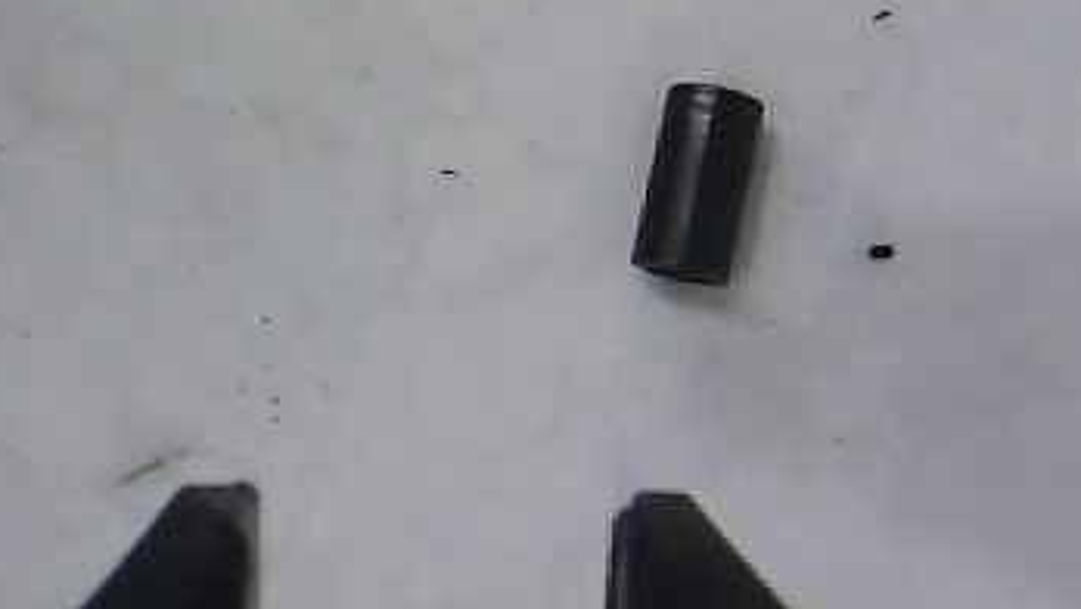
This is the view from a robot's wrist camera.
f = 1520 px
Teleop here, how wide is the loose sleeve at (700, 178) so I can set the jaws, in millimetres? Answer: 19 mm
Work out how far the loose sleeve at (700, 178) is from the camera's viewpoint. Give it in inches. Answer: 10.8 in
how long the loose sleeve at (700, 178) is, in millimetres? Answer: 36 mm
